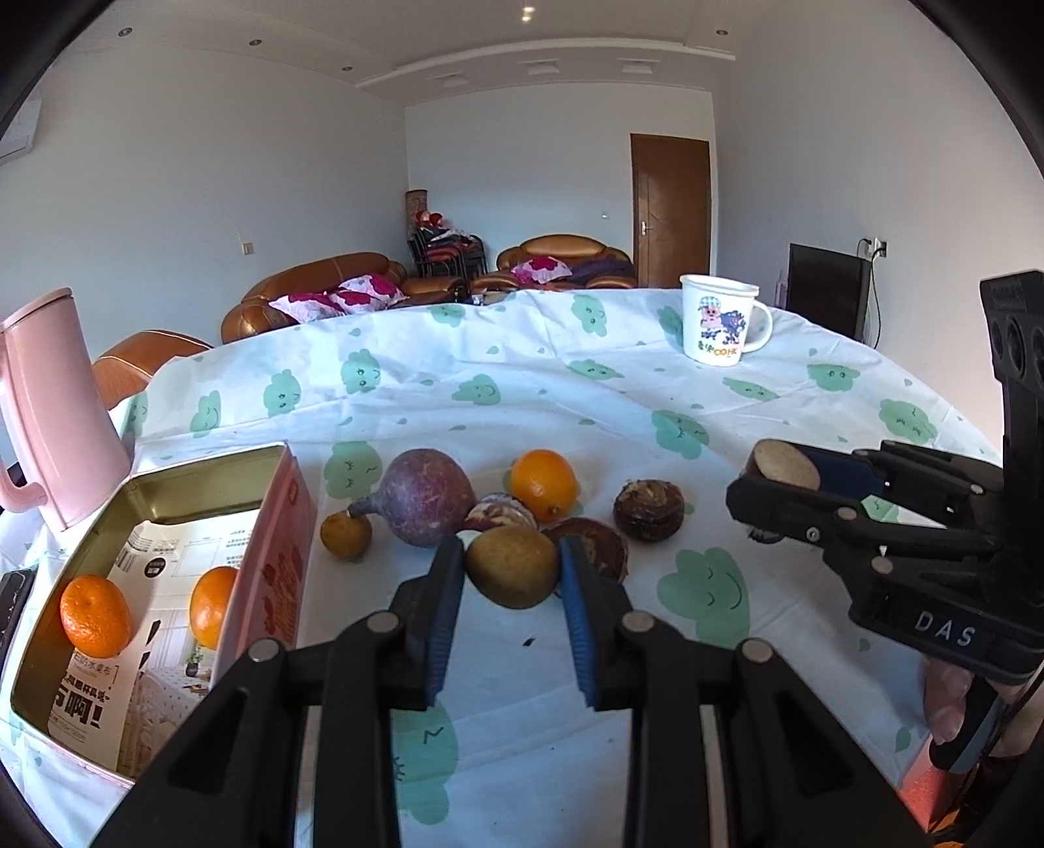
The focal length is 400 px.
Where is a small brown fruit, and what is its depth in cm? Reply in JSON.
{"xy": [513, 563], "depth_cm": 10.8}
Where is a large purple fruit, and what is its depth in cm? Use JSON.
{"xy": [425, 496], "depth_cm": 17.4}
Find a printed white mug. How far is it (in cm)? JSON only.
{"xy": [719, 307], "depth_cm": 38.1}
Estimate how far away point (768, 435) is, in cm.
27.5
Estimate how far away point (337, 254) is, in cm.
306.4
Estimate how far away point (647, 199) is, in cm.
351.4
